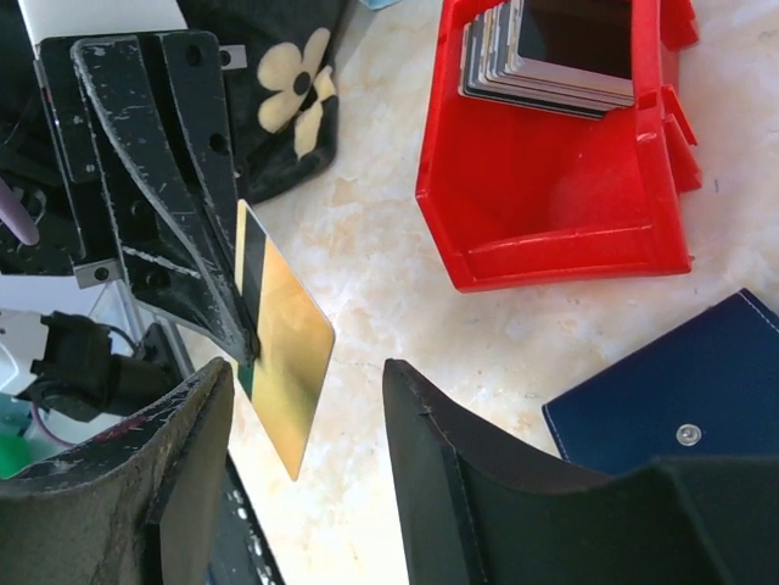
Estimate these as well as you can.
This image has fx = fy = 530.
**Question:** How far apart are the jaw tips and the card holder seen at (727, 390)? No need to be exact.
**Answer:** ~177 mm

